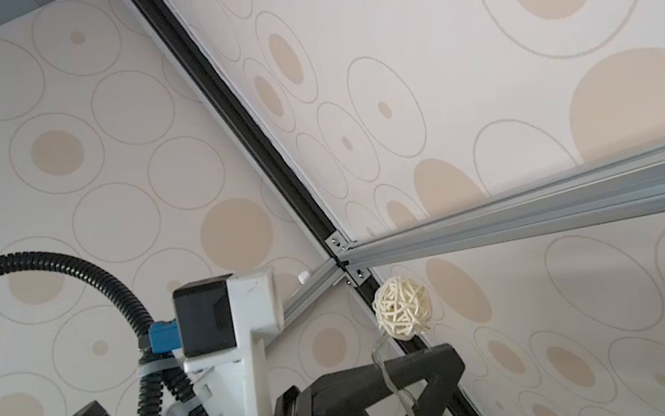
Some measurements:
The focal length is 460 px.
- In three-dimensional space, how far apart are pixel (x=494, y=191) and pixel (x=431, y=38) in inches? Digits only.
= 5.4
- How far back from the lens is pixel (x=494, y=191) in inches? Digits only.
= 15.7
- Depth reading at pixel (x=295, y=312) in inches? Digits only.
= 28.3
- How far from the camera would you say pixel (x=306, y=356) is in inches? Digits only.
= 29.2
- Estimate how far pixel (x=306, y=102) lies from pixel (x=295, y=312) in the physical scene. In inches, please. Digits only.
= 12.0
